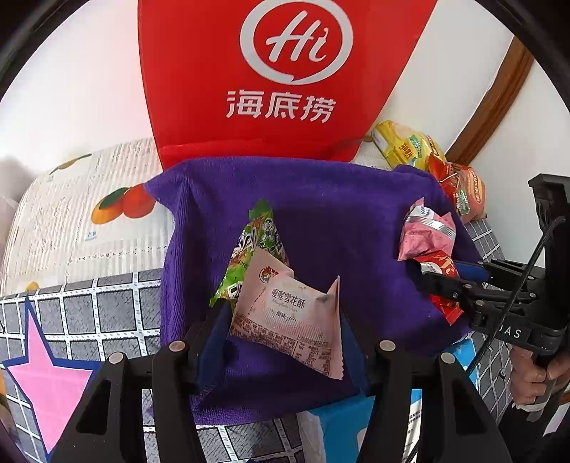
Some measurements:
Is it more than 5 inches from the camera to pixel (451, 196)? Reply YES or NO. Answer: YES
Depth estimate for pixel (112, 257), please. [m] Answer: Somewhere near 0.156 metres.
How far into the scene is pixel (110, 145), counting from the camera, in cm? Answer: Its depth is about 21.8 centimetres.
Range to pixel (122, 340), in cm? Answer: About 12.6 centimetres from the camera.
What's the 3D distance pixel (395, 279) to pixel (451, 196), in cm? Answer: 18.2 centimetres or so.
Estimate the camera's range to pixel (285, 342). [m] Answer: Depth: 0.100 metres.
